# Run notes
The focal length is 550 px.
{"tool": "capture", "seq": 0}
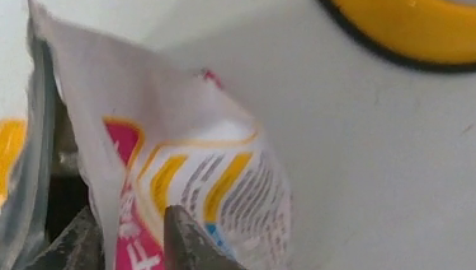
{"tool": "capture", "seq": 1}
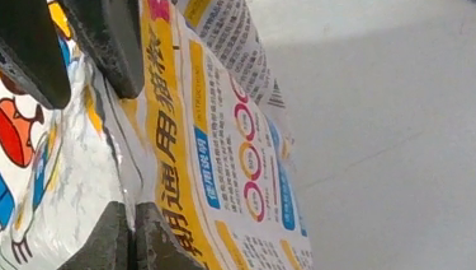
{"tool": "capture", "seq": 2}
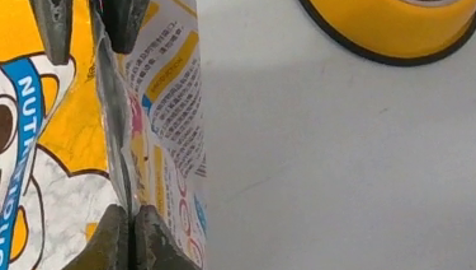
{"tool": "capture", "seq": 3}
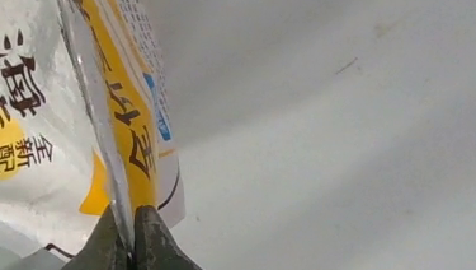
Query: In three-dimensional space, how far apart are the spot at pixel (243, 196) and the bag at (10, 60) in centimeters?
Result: 30.7
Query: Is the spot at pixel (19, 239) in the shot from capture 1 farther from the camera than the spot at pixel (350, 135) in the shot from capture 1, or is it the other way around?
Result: spot at pixel (350, 135) in the shot from capture 1
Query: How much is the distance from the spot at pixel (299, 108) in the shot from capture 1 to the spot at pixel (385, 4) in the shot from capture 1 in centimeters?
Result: 12.2
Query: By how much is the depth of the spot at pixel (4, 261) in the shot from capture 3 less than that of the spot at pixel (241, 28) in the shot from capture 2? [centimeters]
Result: 14.6
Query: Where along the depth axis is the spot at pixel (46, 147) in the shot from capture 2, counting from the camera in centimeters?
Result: 18.9
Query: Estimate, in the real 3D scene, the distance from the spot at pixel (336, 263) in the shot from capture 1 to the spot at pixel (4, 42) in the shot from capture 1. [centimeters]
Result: 33.0
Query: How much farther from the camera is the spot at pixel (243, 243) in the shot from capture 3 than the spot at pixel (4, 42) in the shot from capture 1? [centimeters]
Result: 31.6
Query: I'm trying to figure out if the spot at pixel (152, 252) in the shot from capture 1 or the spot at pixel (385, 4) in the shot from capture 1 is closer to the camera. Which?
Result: spot at pixel (152, 252) in the shot from capture 1
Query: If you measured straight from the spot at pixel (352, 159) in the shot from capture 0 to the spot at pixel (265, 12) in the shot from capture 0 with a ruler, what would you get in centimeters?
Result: 12.5
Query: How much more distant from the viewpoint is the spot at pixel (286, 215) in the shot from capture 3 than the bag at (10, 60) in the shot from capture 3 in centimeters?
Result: 30.9
